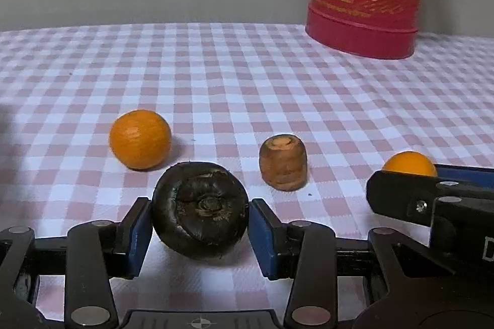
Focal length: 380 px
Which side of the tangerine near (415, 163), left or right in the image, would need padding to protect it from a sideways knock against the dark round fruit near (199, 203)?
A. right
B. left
B.

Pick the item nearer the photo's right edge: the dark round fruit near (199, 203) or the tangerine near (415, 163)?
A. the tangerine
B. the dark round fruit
A.

